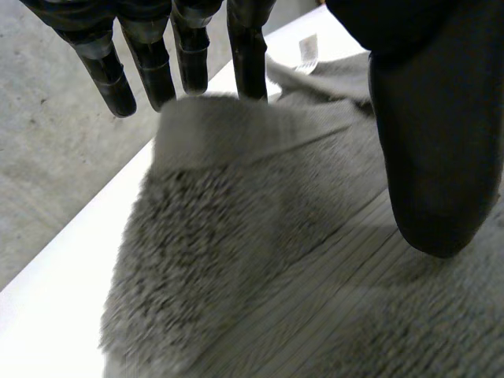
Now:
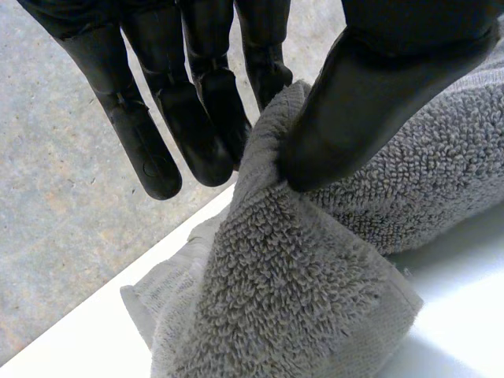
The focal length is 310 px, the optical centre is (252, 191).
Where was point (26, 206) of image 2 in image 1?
out of view
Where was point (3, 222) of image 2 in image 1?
out of view
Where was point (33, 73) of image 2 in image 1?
out of view
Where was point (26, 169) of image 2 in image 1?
out of view
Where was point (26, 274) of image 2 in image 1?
out of view
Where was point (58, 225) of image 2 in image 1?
out of view
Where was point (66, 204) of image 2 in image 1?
out of view
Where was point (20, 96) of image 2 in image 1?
out of view
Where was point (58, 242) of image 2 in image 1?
out of view
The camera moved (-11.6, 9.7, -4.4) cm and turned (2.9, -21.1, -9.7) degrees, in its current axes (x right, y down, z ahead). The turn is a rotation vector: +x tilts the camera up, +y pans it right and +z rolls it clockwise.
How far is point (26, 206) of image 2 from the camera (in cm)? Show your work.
In image 1: out of view, so can't triangulate
Depth ~ 47.0 cm
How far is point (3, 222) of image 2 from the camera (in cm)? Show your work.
In image 1: out of view, so can't triangulate
Depth ~ 45.8 cm
